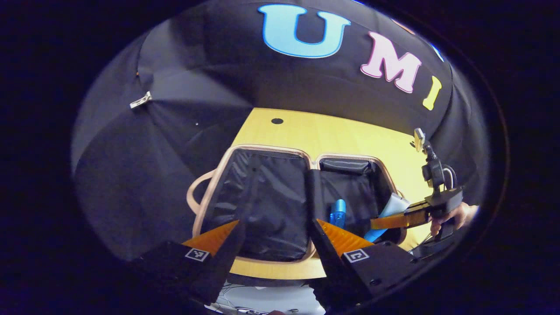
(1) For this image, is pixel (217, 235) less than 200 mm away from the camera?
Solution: Yes
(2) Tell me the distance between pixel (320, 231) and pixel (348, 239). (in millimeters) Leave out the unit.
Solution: 29
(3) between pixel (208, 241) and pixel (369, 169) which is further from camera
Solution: pixel (369, 169)
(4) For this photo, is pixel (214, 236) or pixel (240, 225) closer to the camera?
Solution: pixel (214, 236)
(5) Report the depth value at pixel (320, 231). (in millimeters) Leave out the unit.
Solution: 112
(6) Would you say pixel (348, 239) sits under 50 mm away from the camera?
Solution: No
